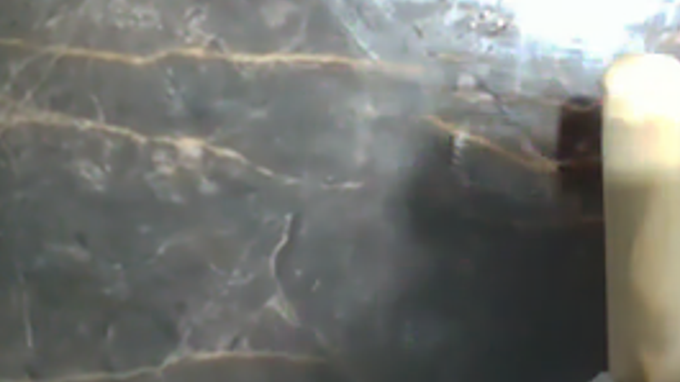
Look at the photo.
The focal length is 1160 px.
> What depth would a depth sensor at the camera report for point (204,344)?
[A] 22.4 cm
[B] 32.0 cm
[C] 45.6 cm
B
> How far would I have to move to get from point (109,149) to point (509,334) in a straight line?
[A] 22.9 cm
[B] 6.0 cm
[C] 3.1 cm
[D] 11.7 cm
D
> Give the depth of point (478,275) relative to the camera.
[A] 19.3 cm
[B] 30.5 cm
B
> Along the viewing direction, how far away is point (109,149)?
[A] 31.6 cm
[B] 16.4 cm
A
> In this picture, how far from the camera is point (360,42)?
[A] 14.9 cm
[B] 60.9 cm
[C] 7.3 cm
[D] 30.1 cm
D
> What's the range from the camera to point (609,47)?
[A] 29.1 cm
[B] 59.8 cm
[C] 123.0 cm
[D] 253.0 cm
A
